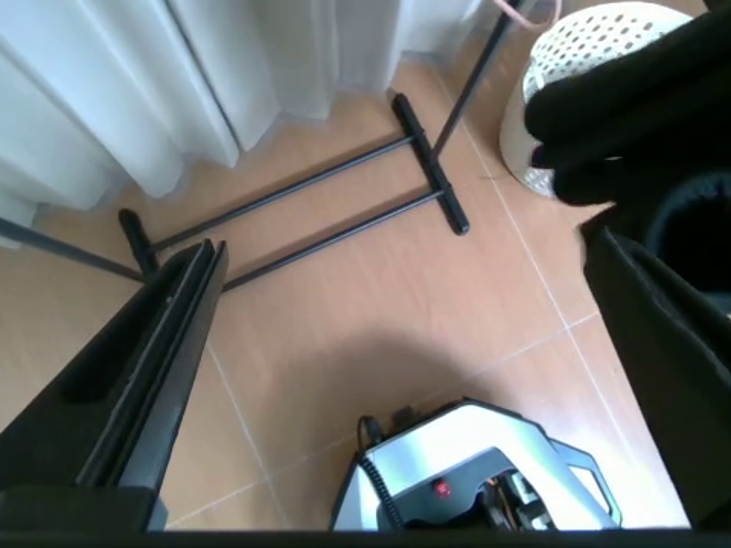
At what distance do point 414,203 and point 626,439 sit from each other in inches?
31.02

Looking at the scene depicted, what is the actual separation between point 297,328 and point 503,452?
552 millimetres

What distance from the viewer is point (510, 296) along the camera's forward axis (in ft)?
4.17

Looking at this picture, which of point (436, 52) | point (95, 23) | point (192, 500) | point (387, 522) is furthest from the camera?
point (436, 52)

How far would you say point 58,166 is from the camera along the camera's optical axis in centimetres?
99.1

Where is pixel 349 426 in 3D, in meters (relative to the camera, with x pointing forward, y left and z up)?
(1.195, 0.039, -0.364)

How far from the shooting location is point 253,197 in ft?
4.18

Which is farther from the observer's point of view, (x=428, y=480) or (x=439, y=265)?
(x=439, y=265)

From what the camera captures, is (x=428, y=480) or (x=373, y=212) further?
(x=373, y=212)

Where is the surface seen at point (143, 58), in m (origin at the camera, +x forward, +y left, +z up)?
(0.822, 0.366, 0.357)

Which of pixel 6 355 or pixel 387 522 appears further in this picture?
pixel 6 355

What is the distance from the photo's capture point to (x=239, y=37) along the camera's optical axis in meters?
0.91

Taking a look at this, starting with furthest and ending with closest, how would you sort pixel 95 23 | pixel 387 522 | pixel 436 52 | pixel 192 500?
pixel 436 52 → pixel 192 500 → pixel 387 522 → pixel 95 23

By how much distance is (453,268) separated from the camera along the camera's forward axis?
1.27 m

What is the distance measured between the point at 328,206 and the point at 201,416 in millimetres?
595

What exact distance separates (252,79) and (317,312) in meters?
0.55

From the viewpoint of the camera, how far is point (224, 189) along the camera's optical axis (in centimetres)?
127.0

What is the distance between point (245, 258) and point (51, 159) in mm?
459

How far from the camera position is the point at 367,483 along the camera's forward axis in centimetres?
92.2

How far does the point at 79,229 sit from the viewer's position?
1237mm

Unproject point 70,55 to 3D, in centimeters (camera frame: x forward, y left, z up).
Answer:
(73.5, 43.6, 32.4)

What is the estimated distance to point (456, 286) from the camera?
1.27 metres

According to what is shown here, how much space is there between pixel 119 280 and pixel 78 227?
0.561 ft
